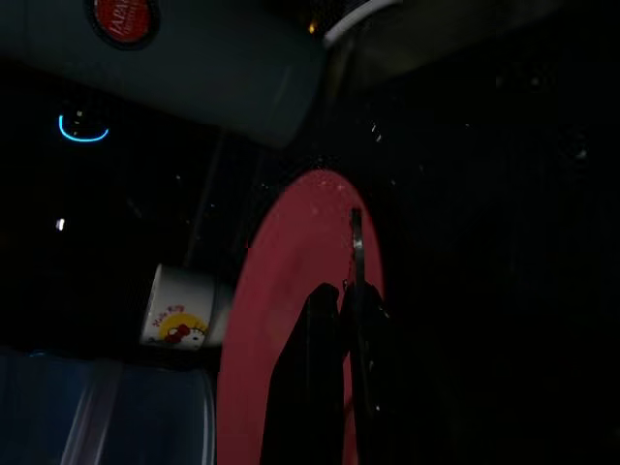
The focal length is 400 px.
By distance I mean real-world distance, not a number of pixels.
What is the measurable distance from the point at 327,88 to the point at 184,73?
0.418 feet

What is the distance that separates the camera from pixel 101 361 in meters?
0.367

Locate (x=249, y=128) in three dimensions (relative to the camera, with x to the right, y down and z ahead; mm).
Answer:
(-58, -94, 356)

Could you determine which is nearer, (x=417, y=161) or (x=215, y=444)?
(x=417, y=161)

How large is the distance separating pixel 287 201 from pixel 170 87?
0.447 feet

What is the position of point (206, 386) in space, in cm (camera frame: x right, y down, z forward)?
(-10.3, 14.8, 37.7)

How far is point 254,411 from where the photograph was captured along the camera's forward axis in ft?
0.933

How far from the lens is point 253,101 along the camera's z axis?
1.094 feet

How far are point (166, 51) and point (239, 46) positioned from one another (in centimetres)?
5.7

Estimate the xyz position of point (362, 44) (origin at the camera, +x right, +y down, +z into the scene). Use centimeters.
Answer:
(4.6, -17.5, 36.4)

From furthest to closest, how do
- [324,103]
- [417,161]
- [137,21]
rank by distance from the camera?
[324,103] > [137,21] > [417,161]

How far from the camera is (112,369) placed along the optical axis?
0.357 meters

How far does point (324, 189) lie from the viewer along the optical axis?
0.243 meters

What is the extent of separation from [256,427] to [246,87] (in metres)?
0.263

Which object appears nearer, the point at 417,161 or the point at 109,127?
the point at 417,161

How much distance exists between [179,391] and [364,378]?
36.9 centimetres

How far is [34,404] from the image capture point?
0.328m

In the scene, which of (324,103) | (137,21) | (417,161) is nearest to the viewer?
(417,161)

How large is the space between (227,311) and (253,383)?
0.125 metres

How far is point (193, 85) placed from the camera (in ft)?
1.028

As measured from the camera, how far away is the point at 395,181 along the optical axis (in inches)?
7.99

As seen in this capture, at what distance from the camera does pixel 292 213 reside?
0.283 m

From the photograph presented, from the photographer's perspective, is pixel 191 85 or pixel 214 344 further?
pixel 214 344
